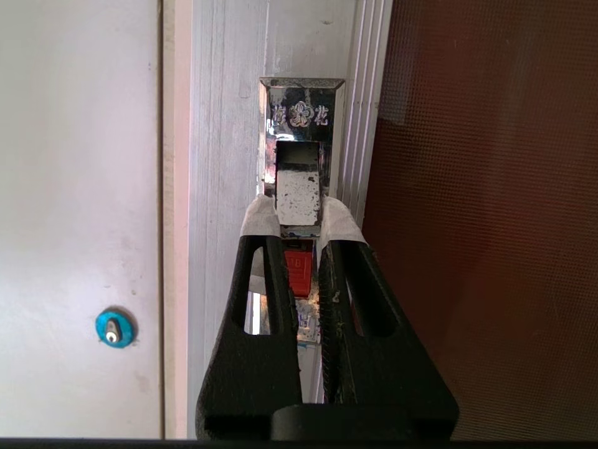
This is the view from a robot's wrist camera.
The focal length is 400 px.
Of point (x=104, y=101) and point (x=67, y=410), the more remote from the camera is point (x=67, y=410).
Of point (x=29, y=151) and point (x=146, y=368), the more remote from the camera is point (x=146, y=368).
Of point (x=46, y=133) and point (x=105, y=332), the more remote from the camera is point (x=105, y=332).
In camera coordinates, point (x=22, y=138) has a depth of 373 mm.
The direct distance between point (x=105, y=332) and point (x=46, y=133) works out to 220 mm.
